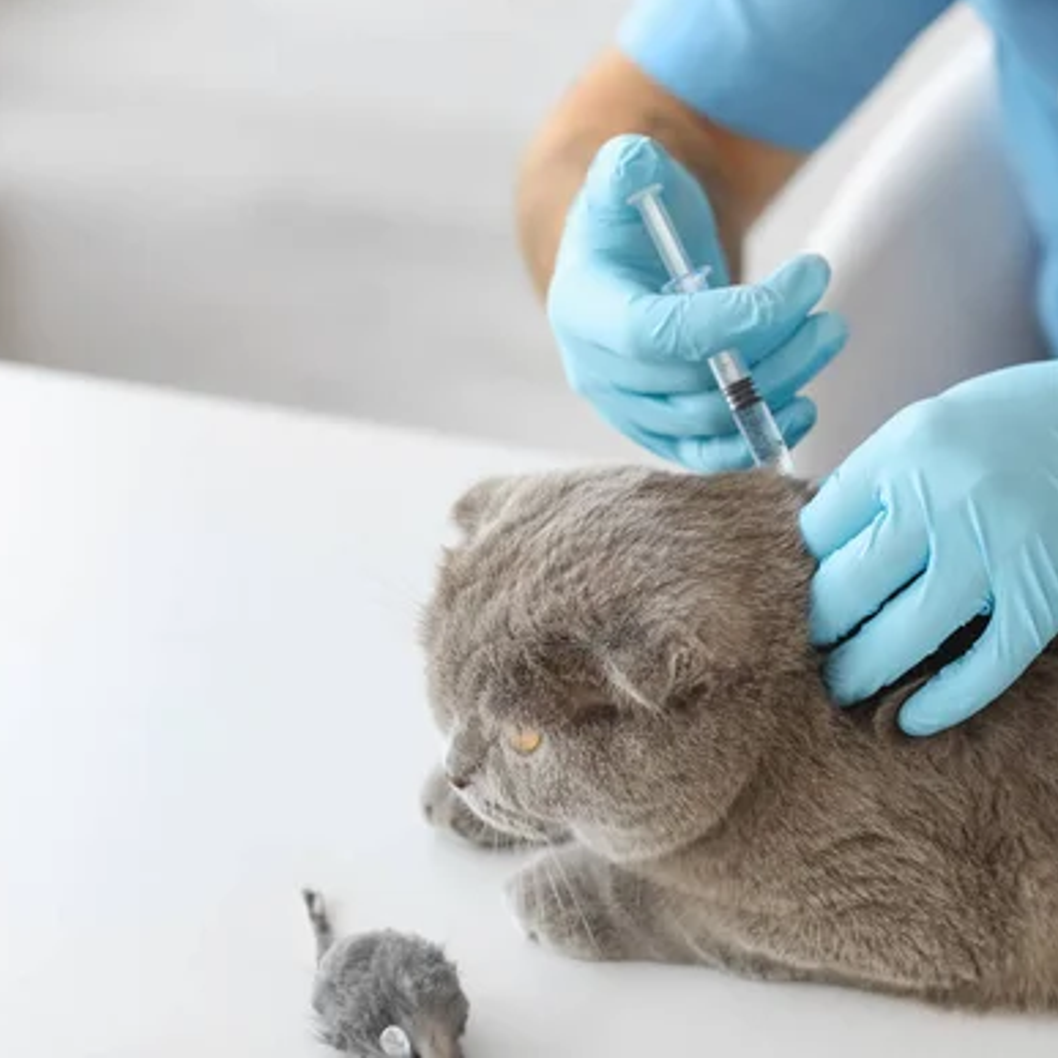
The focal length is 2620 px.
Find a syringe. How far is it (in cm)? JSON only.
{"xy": [720, 362], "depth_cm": 99.4}
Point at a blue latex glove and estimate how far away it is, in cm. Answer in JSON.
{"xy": [1021, 512], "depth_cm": 92.1}
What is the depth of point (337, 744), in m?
0.99
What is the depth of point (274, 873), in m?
0.94
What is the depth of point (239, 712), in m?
1.00
